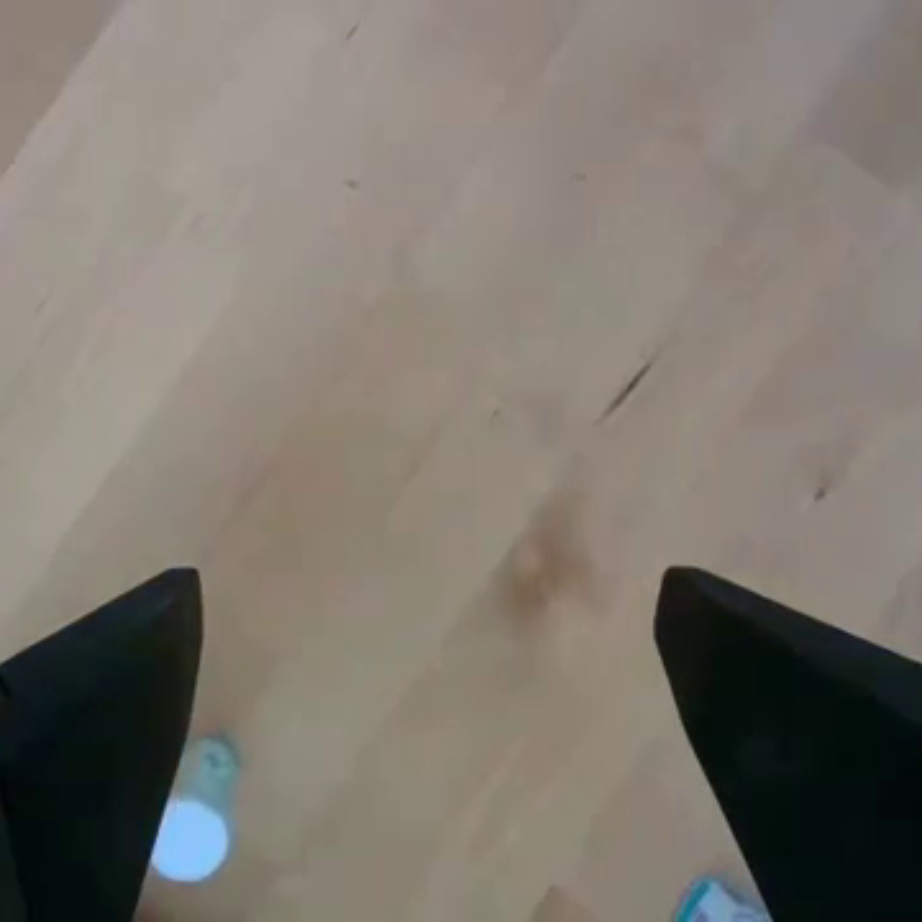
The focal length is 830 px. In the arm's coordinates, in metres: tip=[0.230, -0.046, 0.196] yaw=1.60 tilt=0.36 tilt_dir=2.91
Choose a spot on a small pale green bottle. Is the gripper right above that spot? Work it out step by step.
Small pale green bottle: at (195, 820)
Where the gripper would land: (328, 519)
Offset right in the picture ≈ -0.047 m
Offset up in the picture ≈ -0.091 m
Picture right, in the arm's axes = (cos(yaw), sin(yaw)) = (cos(1.60), sin(1.60)) = (-0.029, 1.000)
Picture up, in the arm's axes = (-sin(yaw), cos(yaw)) = (-1.000, -0.029)
Move = offset right × picture right + offset up × picture up = -0.047 × (-0.029, 1.000) + (-0.091) × (-1.000, -0.029) = (0.092, -0.044) m
New position = tip + move = (0.230, -0.046) + (0.092, -0.044) = (0.322, -0.090) m
Distance to move = √(0.092² + (-0.044)²) = 0.102 m
Lined up (within 0.02 m)? 0.102 ≥ 0.02, so no
